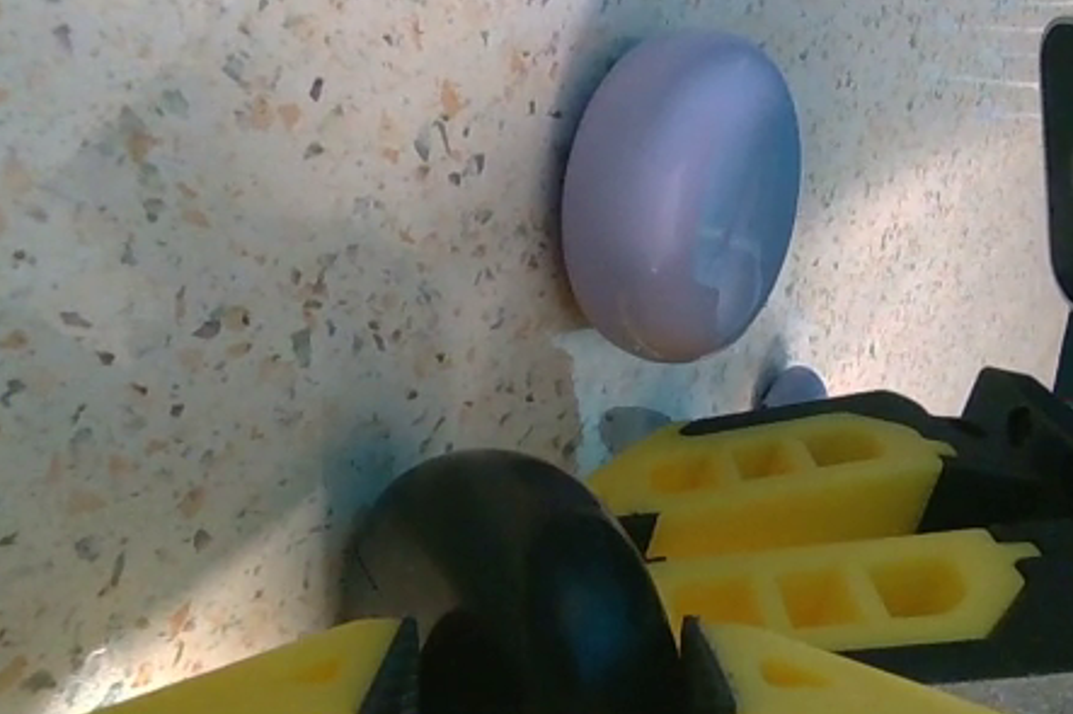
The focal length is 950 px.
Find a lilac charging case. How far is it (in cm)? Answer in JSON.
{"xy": [684, 165], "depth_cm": 12.4}
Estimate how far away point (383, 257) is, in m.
0.11
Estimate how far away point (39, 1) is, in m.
0.07
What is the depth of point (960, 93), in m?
0.29
